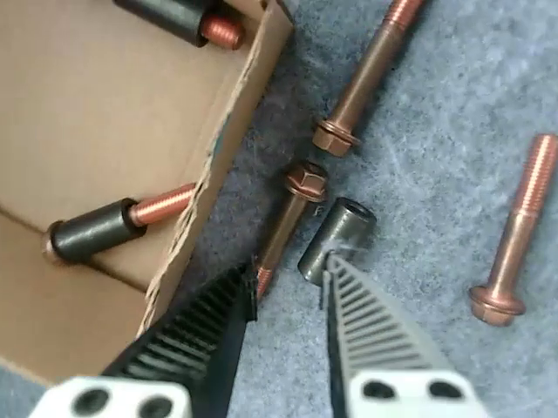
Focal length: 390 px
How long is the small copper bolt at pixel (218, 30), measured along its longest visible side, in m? 0.015 m
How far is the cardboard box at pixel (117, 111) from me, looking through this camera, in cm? 16.3 cm
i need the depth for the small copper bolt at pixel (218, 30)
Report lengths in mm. 137 mm
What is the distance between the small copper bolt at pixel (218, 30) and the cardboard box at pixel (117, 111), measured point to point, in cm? 5.7 cm
